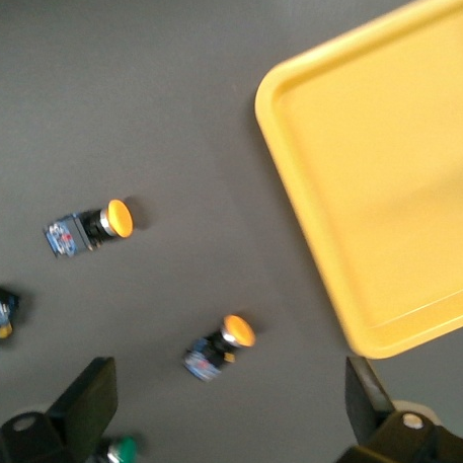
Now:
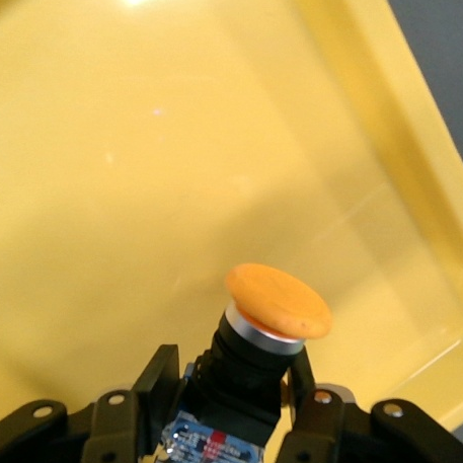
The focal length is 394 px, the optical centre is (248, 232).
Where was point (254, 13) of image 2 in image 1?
out of view
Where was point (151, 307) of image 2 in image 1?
[388, 190]
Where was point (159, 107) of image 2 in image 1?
[426, 97]
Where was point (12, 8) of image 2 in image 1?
[388, 45]
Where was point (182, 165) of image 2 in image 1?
[426, 125]
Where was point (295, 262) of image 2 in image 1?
[459, 187]
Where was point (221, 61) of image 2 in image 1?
[458, 83]
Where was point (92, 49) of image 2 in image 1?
[410, 66]
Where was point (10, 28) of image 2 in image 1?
[383, 52]
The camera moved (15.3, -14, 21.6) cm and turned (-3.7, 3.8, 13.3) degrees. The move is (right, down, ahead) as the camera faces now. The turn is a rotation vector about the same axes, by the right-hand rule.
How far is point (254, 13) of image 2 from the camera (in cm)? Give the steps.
Match in image 1: out of view, so can't triangulate
Depth ≈ 16.9 cm
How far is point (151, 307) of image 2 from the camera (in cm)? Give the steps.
Match in image 1: (388, 190)
Lens distortion: small
With the camera's turn undone = (388, 190) rotated by (3.7, -3.8, -13.3) degrees = (345, 137)
Disparity in x = 345 − 151 = 194 px
Pixels from centre = 345 − 248 = 97 px
Depth = (focal length × move right − pixels from centre × move ahead) / disparity = (394 × 15.3 − 97 × 21.6) / 194 = (6028.2 − 2095.2) / 194 = 3933 / 194 = 20.3 cm
